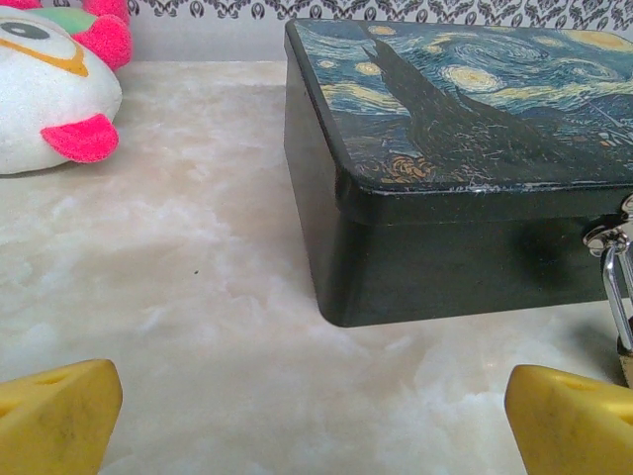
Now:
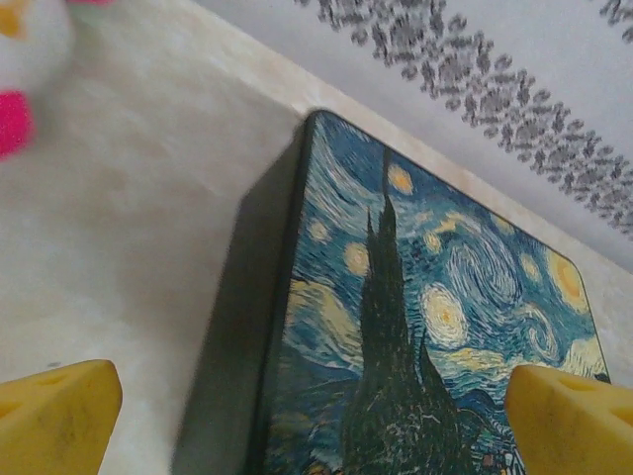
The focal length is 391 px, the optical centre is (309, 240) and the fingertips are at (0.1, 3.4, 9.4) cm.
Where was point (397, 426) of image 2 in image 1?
[464, 133]
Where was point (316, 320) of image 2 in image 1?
[351, 98]
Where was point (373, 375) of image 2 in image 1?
[421, 114]
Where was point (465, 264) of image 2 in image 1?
[474, 52]
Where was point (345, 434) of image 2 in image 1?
[415, 141]
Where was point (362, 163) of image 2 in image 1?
[343, 31]
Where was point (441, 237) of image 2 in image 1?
[440, 45]
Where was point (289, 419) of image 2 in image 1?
[358, 139]
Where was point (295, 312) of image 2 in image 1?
[331, 97]
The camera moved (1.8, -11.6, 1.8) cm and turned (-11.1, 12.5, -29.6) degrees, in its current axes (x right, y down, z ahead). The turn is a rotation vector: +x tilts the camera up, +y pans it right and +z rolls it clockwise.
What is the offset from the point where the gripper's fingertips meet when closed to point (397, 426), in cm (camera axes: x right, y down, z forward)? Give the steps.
Match in image 1: (464, 133)
Lens distortion: small
Without the rotation = (464, 133) rotated by (11.1, -12.5, 29.6) degrees = (430, 131)
Parallax in y = 131 − 426 = -295 px
Pixels from centre = 131 − 240 = -109 px
Depth = (focal length × move down − pixels from centre × move ahead) / parallax = (391 × (-11.6) − (-109) × 1.8) / (-295) = (-4535.6 − (-196.2)) / (-295) = -4339.4 / (-295) = 14.7 cm
Right of the camera = (x − centre x) × depth / focal length = (397 − 309) × 14.7 / 391 = 3.3 cm
Down from the camera = (y − centre y) × depth / focal length = (426 − 240) × 14.7 / 391 = 7.0 cm
From the fingertips = (right, down, depth) − fingertips = (3.3, 7.0, 14.7) − (0.1, 3.4, 9.4) = (3.2, 3.6, 5.3) cm
Would the fingertips close on that exact spot? no
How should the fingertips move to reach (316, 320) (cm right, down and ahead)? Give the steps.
Match in image 1: (351, 98)
Lens distortion: small
Without the rotation = (351, 98) rotated by (11.1, -12.5, 29.6) degrees = (358, 33)
Parallax in y = 33 − 320 = -287 px
Pixels from centre = 33 − 240 = -207 px
Depth = (focal length × move down − pixels from centre × move ahead) / parallax = (391 × (-11.6) − (-207) × 1.8) / (-287) = (-4535.6 − (-372.6)) / (-287) = -4163 / (-287) = 14.5 cm
Right of the camera = (x − centre x) × depth / focal length = (316 − 309) × 14.5 / 391 = 0.3 cm
Down from the camera = (y − centre y) × depth / focal length = (320 − 240) × 14.5 / 391 = 3.0 cm
From the fingertips = (right, down, depth) − fingertips = (0.3, 3.0, 14.5) − (0.1, 3.4, 9.4) = (0.2, -0.4, 5.1) cm
Would the fingertips close on that exact spot? no
